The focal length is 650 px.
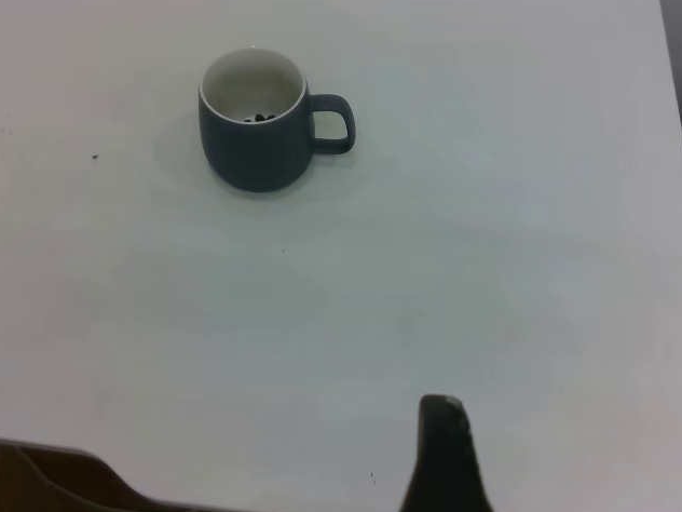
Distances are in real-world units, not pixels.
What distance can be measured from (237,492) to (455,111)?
0.375 m

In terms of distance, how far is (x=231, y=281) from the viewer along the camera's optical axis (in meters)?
0.516

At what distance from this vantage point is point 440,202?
556 millimetres

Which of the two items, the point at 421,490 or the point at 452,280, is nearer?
the point at 421,490

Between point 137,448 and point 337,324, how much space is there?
166mm

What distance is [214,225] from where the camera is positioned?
54.0 cm

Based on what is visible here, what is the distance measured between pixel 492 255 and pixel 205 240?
0.764 feet

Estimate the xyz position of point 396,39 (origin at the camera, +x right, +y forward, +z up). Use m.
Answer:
(0.054, 0.646, 0.211)

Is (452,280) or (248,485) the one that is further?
(452,280)

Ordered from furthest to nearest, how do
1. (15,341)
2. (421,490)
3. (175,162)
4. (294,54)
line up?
(294,54) → (175,162) → (15,341) → (421,490)

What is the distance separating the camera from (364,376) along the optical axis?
18.93 inches

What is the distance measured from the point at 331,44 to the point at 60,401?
0.401 meters

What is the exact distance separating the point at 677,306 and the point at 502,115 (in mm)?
220

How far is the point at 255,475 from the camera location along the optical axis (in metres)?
0.445

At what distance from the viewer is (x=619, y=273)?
527 millimetres

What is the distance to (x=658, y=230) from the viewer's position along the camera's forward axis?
0.547 meters

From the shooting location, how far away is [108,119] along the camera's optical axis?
1.939 feet

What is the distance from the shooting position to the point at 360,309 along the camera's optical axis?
1.662 ft

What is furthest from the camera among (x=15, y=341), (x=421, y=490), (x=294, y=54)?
(x=294, y=54)

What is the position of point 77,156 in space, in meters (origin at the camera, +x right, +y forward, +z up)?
(-0.228, 0.571, 0.086)

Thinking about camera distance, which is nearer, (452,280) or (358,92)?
(452,280)

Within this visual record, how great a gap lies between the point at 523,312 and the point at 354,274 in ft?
0.439

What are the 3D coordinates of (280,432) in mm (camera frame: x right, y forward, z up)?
(-43, 460, -124)
